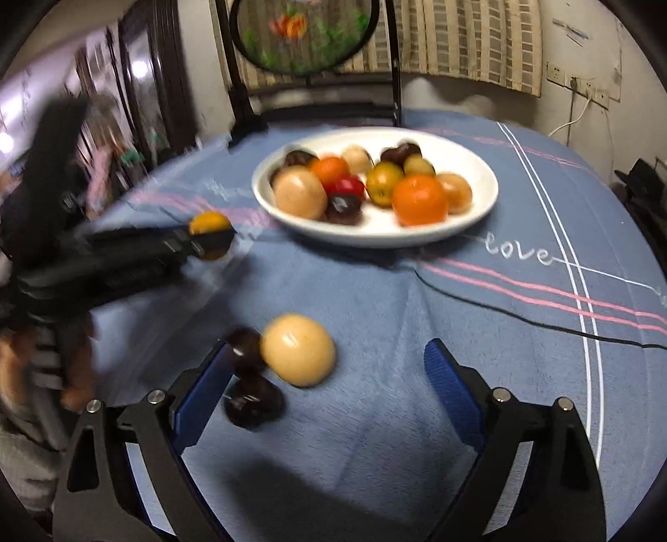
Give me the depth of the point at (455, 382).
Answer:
About 7.8 centimetres
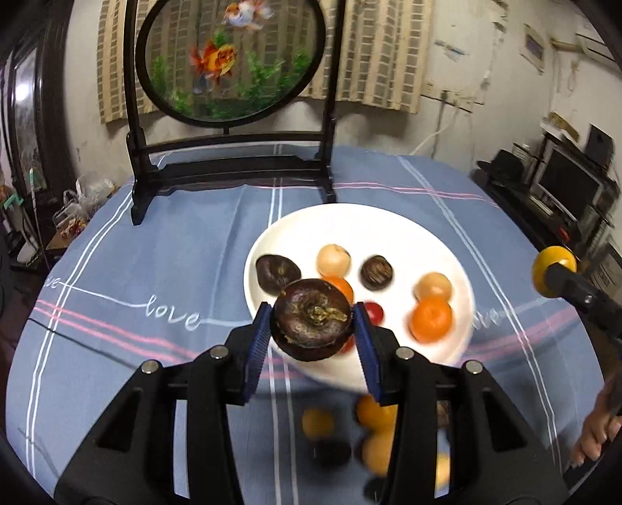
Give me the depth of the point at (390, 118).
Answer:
About 94.0 centimetres
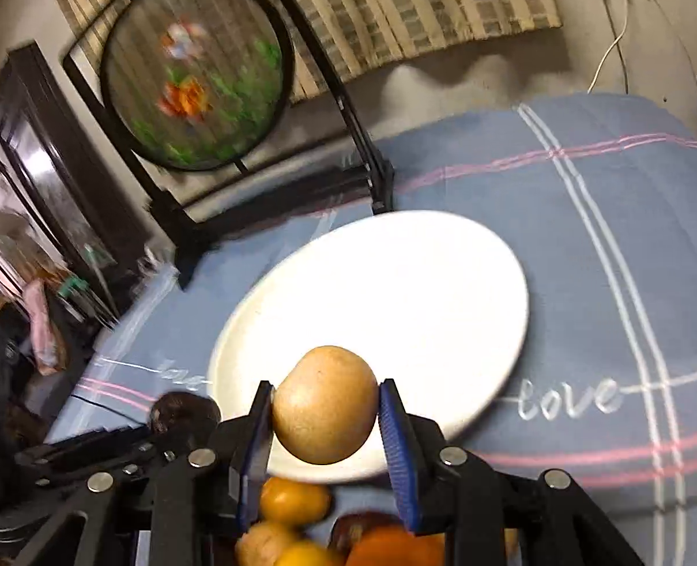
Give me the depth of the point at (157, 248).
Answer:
About 114.8 centimetres
